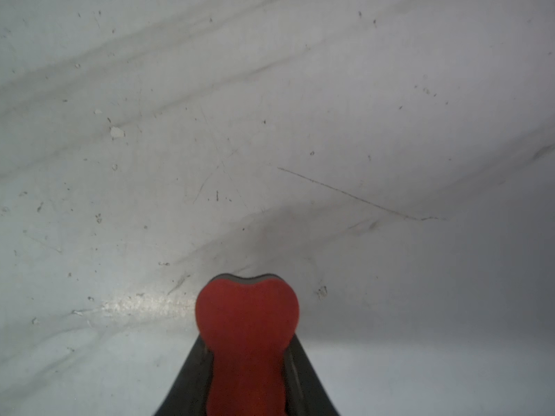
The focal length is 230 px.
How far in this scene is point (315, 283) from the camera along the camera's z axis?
13.8 centimetres

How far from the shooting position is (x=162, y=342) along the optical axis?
0.420 ft

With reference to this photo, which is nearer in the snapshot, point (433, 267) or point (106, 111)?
point (106, 111)

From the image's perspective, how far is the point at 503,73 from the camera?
15.0 cm

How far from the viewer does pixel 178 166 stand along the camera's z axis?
0.421 ft

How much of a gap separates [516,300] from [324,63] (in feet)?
0.55

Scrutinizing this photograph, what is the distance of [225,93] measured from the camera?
5.17 inches

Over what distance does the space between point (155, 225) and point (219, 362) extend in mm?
82

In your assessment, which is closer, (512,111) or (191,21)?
(191,21)

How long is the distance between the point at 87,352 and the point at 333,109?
7.67 inches

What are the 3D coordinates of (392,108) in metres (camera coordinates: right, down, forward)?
(0.064, -0.053, 0.143)

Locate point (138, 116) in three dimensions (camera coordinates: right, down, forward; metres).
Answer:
(-0.080, -0.050, 0.125)

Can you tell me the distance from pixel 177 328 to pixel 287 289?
0.09 meters

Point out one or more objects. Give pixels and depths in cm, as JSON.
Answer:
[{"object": "red eraser", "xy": [247, 309], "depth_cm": 7.9}]

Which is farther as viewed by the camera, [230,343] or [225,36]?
[225,36]

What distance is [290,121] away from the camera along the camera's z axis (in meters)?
0.14

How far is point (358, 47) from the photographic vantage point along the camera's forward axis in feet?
0.46

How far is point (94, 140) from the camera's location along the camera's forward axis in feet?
0.40
